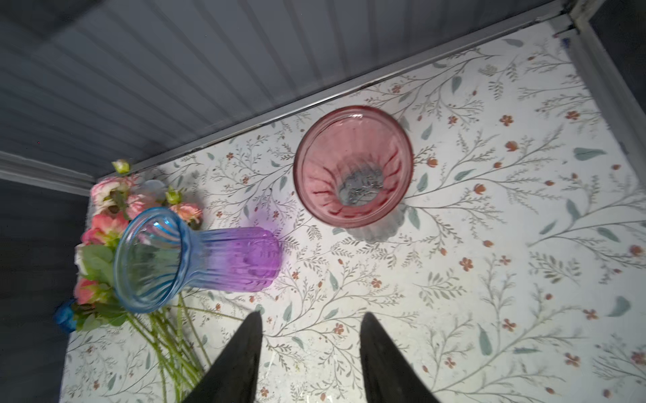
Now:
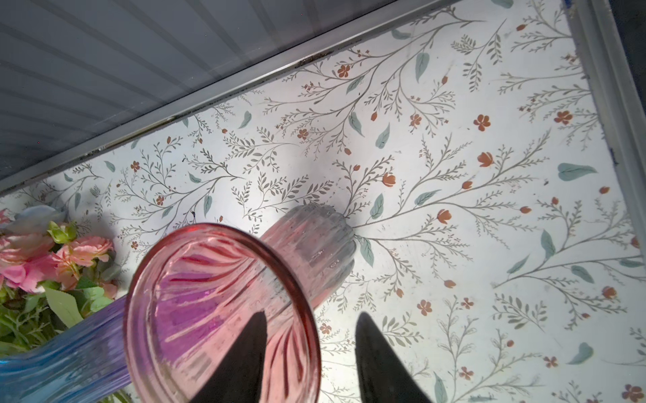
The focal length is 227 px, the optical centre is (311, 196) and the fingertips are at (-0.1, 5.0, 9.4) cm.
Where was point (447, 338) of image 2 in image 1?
[489, 291]
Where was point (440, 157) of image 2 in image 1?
[473, 145]
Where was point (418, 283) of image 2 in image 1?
[459, 243]
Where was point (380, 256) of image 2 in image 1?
[425, 221]
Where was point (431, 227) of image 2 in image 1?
[469, 197]
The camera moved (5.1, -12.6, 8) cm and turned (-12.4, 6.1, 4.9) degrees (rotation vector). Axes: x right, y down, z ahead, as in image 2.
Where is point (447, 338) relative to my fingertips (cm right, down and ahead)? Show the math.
Same point in image 1: (489, 291)
Lens distortion: small
Without the rotation = (489, 291) rotated by (12.4, -6.1, -4.9) degrees = (449, 220)
Shift in y = 220 − 338 = -118 px
Pixels from centre = 220 − 196 = 24 px
Depth = (focal length × move down − pixels from centre × move ahead) ÷ shift = (227 × (-12.6) − 24 × 8) ÷ (-118) = (-2860.2 − 192) ÷ (-118) = -3052.2 ÷ (-118) = 25.9 cm
Right of the camera ≈ 15.7 cm
Down from the camera ≈ 15.3 cm
From the fingertips = (right, down, depth) − fingertips = (15.7, 15.3, 25.9) − (-0.1, 5.0, 9.4) = (15.8, 10.3, 16.5) cm
Would closing now pinch that exact spot? no
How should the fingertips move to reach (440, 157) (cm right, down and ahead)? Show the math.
Same point in image 1: (473, 145)
Lens distortion: small
Without the rotation = (473, 145) rotated by (12.4, -6.1, -4.9) degrees = (443, 82)
Shift in y = 82 − 157 = -75 px
Pixels from centre = 82 − 196 = -114 px
Depth = (focal length × move down − pixels from centre × move ahead) ÷ shift = (227 × (-12.6) − (-114) × 8) ÷ (-75) = (-2860.2 − (-912)) ÷ (-75) = -1948.2 ÷ (-75) = 26.0 cm
Right of the camera ≈ 14.8 cm
Down from the camera ≈ -4.2 cm
From the fingertips = (right, down, depth) − fingertips = (14.8, -4.2, 26.0) − (-0.1, 5.0, 9.4) = (14.9, -9.2, 16.6) cm
Would closing now pinch that exact spot? no
